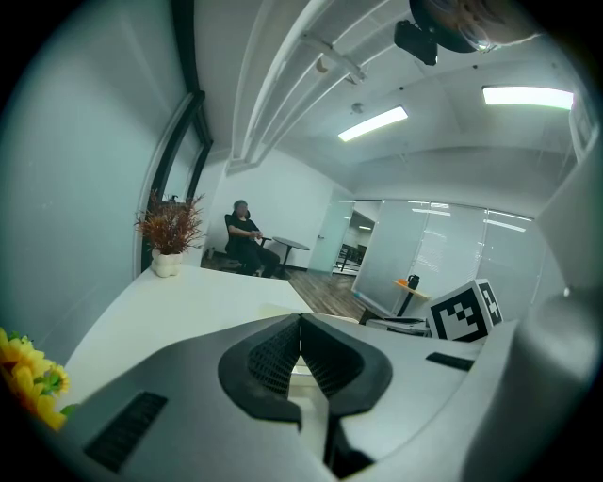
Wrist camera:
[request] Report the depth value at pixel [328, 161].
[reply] The distance between the camera and pixel [328, 161] comes out to 3.3 m.
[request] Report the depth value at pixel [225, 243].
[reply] The distance between the camera and pixel [225, 243] comes out to 2.7 m.
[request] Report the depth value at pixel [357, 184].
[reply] The distance between the camera and pixel [357, 184] comes out to 3.7 m.
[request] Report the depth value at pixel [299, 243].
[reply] The distance between the camera and pixel [299, 243] comes out to 3.4 m.
